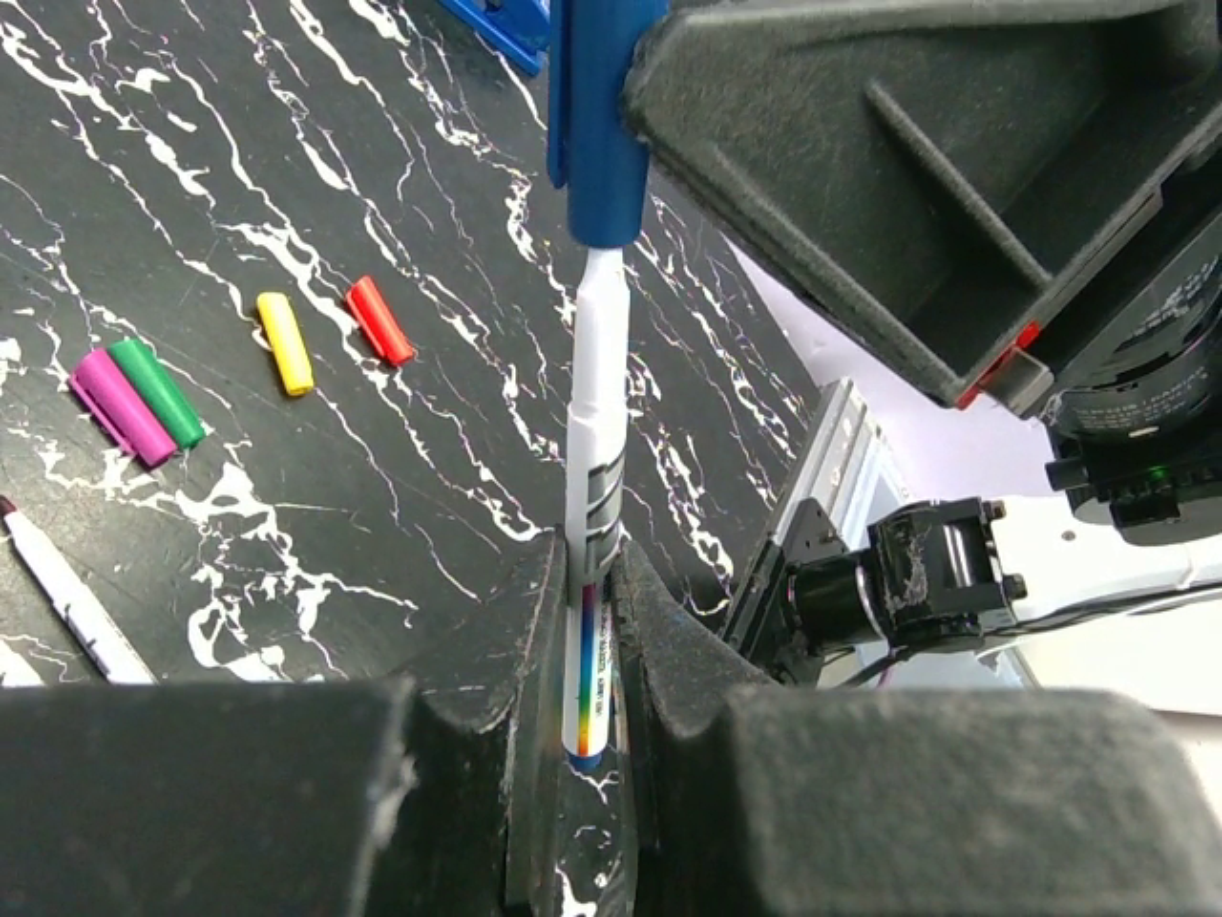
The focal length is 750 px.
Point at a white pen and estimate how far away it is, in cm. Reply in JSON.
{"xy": [600, 325], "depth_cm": 11.4}
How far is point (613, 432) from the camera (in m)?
0.12
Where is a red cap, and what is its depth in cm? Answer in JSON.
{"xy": [367, 304], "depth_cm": 34.2}
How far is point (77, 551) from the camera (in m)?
0.24
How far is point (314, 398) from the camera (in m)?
0.32
